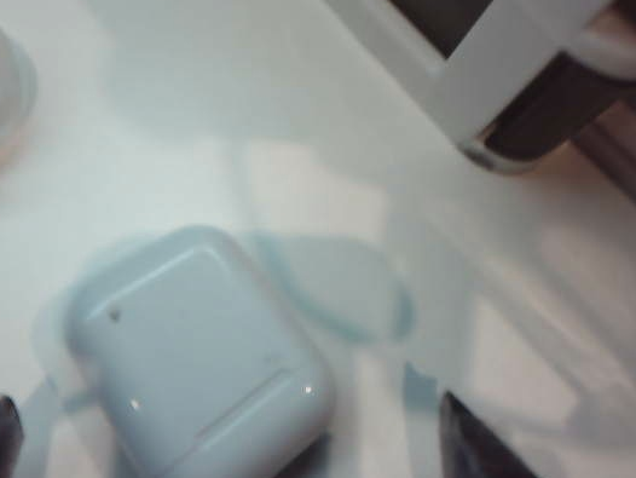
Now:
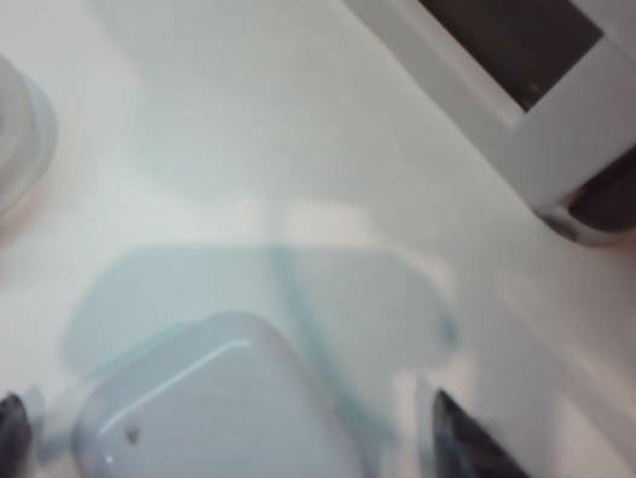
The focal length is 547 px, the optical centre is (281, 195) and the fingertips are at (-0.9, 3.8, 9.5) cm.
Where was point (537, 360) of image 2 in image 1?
[456, 266]
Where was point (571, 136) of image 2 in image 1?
[481, 78]
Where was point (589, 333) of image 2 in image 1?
[502, 245]
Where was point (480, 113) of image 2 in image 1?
[410, 62]
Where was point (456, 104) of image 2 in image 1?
[390, 56]
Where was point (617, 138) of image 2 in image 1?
[516, 77]
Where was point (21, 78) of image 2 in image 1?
[5, 38]
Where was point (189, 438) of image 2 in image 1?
[162, 319]
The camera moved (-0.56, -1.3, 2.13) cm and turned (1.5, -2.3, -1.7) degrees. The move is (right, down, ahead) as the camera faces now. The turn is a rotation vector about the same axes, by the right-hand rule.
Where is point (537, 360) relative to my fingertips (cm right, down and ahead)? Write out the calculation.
Match in image 1: (456, 266)
Lens distortion: small
Corrected for the turn = (456, 266) rotated by (-1.5, 2.3, 1.7) degrees = (479, 287)
Shift in y = 287 - 360 = -73 px
Pixels from centre = 287 - 195 = 92 px
Depth = (focal length * move down - pixels from centre * move ahead) / shift = (547 * (-1.3) - 92 * 2.13) / (-73) = (-711.1 - 195.96) / (-73) = -907.06 / (-73) = 12.4 cm
Right of the camera = (x - centre x) * depth / focal length = (537 - 281) * 12.4 / 547 = 5.8 cm
Down from the camera = (y - centre y) * depth / focal length = (360 - 195) * 12.4 / 547 = 3.7 cm
Offset = (right, down, depth) - fingertips = (5.8, 3.7, 12.4) - (-0.9, 3.8, 9.5) = (6.7, -0.1, 2.9) cm
Between the fingers? no
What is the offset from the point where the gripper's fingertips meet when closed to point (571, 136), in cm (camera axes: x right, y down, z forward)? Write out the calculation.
Match in image 1: (481, 78)
Lens distortion: small
Corrected for the turn = (481, 78) rotated by (-1.5, 2.3, 1.7) degrees = (508, 98)
Shift in x = 508 - 571 = -63 px
Pixels from centre = 508 - 281 = 227 px
Depth = (focal length * move right - pixels from centre * move ahead) / shift = (547 * (-0.56) - 227 * 2.13) / (-63) = (-306.32 - 483.51) / (-63) = -789.83 / (-63) = 12.5 cm
Right of the camera = (x - centre x) * depth / focal length = (571 - 281) * 12.5 / 547 = 6.6 cm
Down from the camera = (y - centre y) * depth / focal length = (136 - 195) * 12.5 / 547 = -1.3 cm
Offset = (right, down, depth) - fingertips = (6.6, -1.3, 12.5) - (-0.9, 3.8, 9.5) = (7.5, -5.1, 3.0) cm
Between the fingers? no
